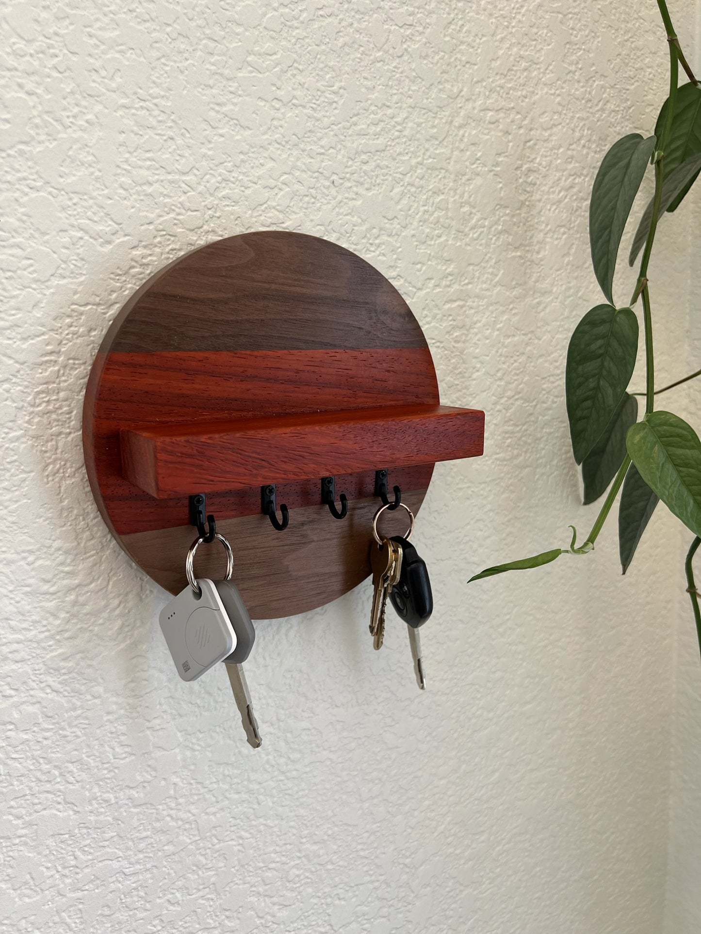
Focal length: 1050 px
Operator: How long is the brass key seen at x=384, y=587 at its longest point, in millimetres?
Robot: approximately 58 millimetres
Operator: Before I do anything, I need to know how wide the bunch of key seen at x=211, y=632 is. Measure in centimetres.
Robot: approximately 4 centimetres
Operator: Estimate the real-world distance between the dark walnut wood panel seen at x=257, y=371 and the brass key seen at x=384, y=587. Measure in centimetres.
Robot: approximately 13 centimetres
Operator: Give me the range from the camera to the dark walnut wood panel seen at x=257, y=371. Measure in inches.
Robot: approximately 21 inches
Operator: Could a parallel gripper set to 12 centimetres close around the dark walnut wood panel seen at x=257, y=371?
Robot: nope
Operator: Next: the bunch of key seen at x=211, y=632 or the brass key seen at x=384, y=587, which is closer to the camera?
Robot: the bunch of key
